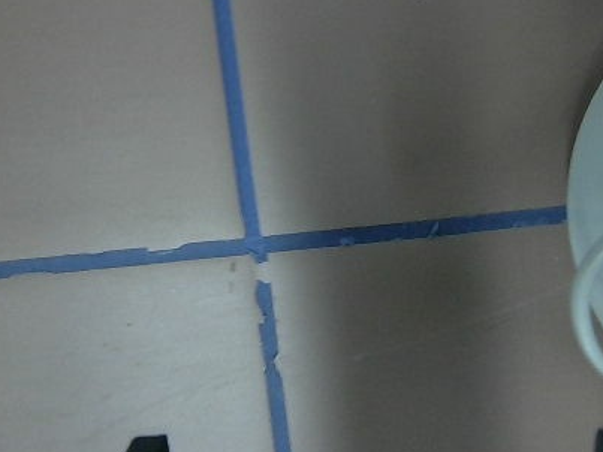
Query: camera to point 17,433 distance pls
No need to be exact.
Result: That's 43 cm.
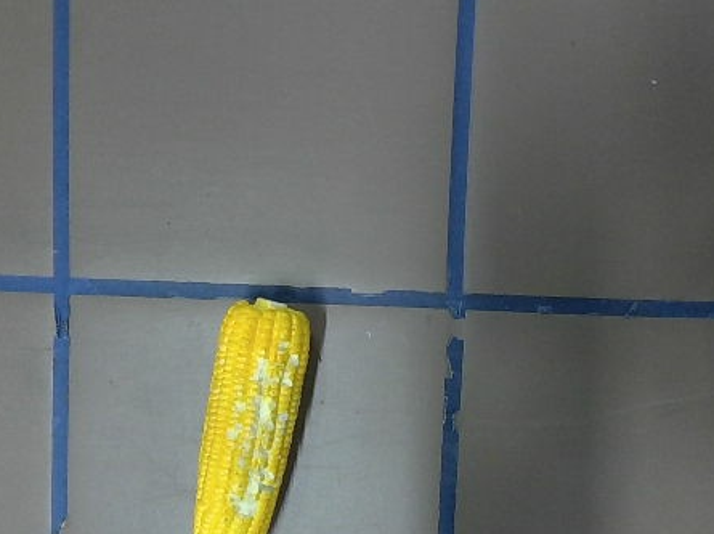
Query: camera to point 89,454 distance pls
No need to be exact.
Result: That's 46 cm.
